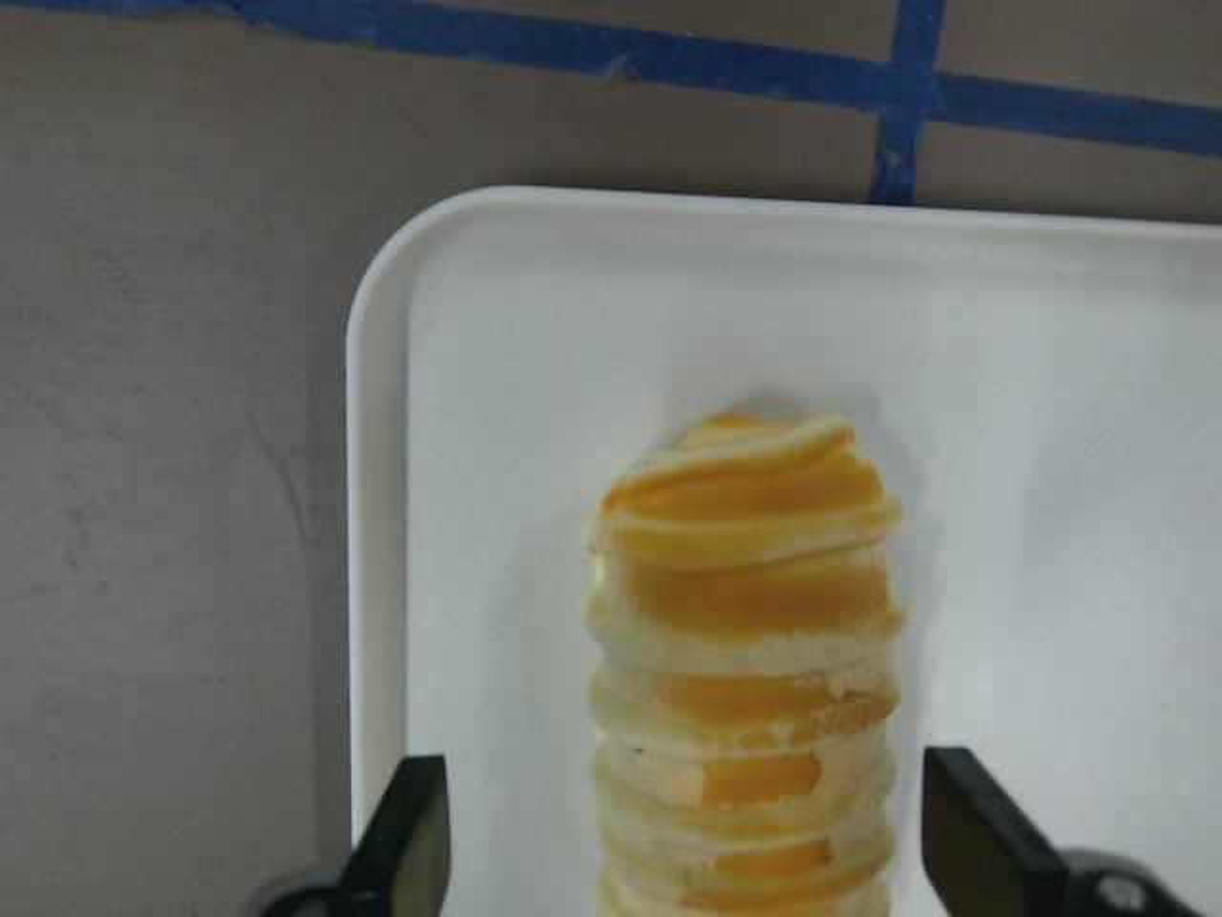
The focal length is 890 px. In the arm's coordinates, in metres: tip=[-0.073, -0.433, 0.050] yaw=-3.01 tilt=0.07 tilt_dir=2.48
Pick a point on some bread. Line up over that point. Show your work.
Bread: pixel (743, 629)
Where the gripper would land: (673, 749)
Error right in the picture ≈ 0.013 m
Error up in the picture ≈ 0.023 m
Picture right, in the arm's axes = (cos(yaw), sin(yaw)) = (cos(-3.01), sin(-3.01)) = (-0.991, -0.131)
Picture up, in the arm's axes = (-sin(yaw), cos(yaw)) = (0.131, -0.991)
Move = error right · picture right + error up · picture up = 0.013 · (-0.991, -0.131) + 0.023 · (0.131, -0.991) = (-0.010, -0.024) m
Target = tip + move = (-0.073, -0.433) + (-0.010, -0.024) = (-0.083, -0.457) m
Distance to move = √((-0.010)² + (-0.024)²) = 0.026 m
Already lined up (within 0.02 m)? 0.026 ≥ 0.02, so no
